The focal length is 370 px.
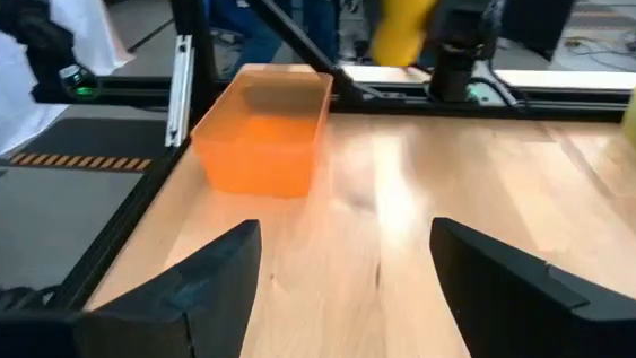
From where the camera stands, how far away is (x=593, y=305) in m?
0.062

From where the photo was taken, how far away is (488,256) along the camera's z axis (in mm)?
82

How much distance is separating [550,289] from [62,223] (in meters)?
1.620

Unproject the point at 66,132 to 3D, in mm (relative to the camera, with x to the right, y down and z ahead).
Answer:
(-1309, -241, 1872)

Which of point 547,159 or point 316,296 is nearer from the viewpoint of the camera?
point 316,296

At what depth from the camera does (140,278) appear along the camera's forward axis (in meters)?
0.312

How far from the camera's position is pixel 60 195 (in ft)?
4.817

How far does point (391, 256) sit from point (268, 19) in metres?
0.298

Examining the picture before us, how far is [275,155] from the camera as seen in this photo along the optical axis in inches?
14.21

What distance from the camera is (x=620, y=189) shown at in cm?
40.8

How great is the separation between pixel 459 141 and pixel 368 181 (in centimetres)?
15.4

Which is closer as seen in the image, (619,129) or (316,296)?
(316,296)

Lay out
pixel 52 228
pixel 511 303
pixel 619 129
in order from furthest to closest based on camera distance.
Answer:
pixel 52 228 > pixel 619 129 > pixel 511 303

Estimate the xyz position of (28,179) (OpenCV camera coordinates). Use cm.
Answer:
(-125.7, 0.0, 155.9)

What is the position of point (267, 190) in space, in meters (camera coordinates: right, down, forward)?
(-0.054, 0.012, 0.393)

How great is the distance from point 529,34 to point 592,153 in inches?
130.45

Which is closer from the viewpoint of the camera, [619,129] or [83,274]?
[83,274]

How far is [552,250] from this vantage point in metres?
0.339

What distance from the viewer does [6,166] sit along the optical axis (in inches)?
64.66

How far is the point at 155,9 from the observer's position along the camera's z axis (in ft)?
11.834

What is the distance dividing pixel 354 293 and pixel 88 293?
0.707 ft

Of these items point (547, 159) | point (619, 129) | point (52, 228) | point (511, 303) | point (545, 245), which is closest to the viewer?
point (511, 303)

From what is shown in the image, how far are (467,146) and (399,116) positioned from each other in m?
0.111
